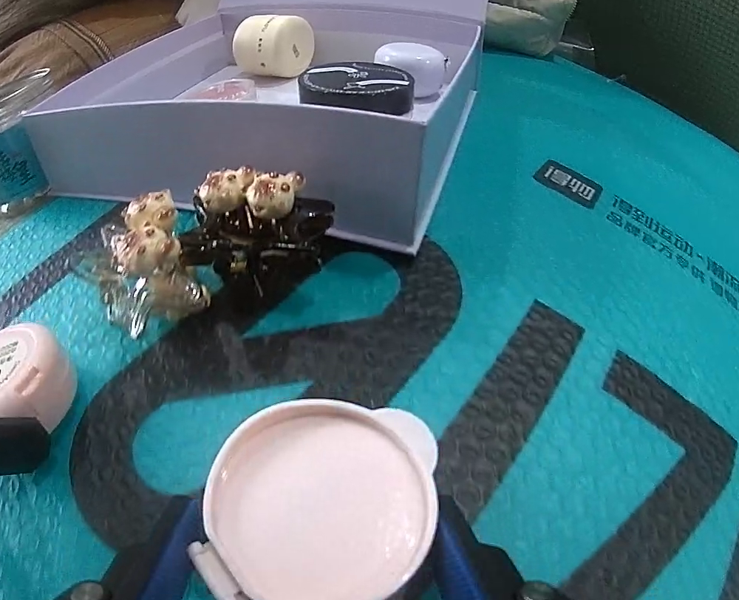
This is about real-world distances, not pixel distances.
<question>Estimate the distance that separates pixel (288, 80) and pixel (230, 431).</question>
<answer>28.0 cm</answer>
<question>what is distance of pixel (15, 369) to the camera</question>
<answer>11.1 cm</answer>
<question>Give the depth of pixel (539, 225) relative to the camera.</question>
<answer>20.9 cm</answer>
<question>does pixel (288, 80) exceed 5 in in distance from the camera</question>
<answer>yes</answer>
